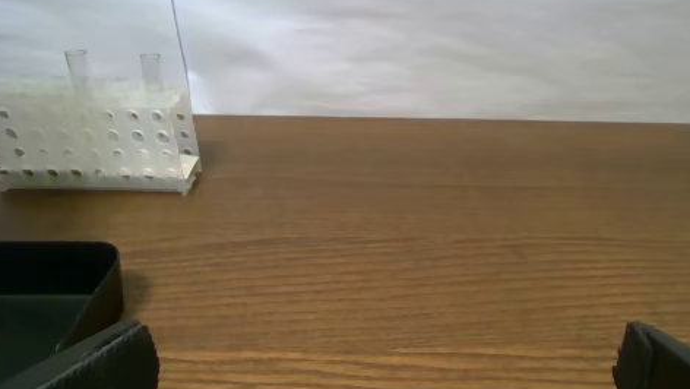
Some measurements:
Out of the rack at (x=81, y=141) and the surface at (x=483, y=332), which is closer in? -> surface at (x=483, y=332)
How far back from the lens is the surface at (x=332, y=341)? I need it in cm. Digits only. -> 31.4
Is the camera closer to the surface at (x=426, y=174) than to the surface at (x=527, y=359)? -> No
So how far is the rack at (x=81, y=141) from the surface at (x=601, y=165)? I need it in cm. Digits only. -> 52.8
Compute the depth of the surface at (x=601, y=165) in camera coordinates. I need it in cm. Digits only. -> 51.6
